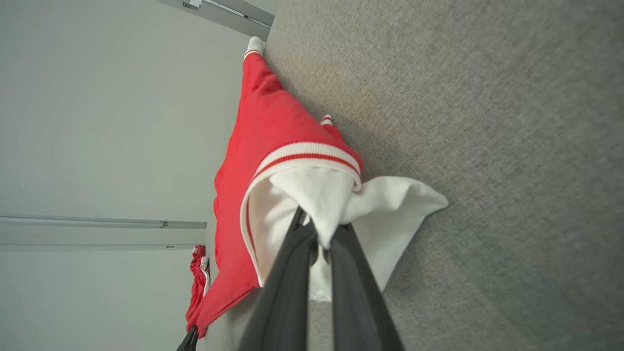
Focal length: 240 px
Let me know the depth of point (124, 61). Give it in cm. Around 58.2 centimeters
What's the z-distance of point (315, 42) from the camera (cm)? Around 22.0 centimeters
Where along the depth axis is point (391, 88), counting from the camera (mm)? Around 142 millimeters
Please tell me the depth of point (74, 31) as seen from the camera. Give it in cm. Around 51.2 centimeters
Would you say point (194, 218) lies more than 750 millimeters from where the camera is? Yes
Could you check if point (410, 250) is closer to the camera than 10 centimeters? No
